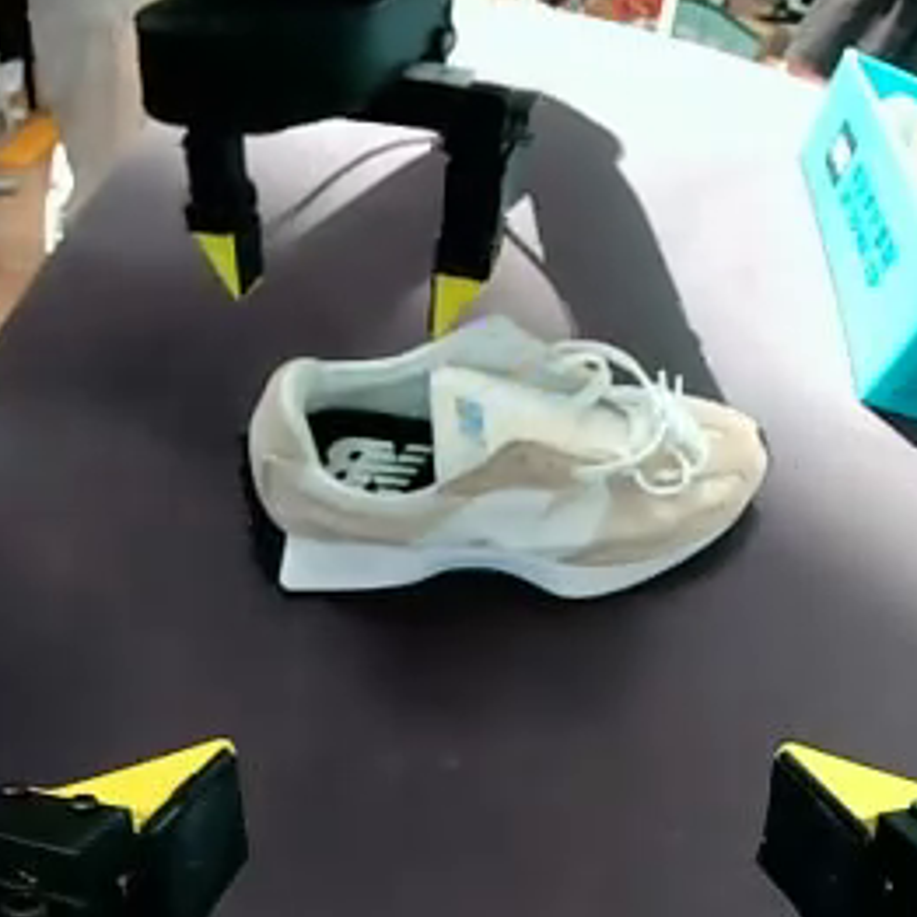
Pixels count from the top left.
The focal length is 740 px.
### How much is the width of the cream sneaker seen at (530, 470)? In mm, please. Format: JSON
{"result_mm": 129}

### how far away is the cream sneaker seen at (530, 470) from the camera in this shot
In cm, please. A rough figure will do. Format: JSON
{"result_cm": 32}

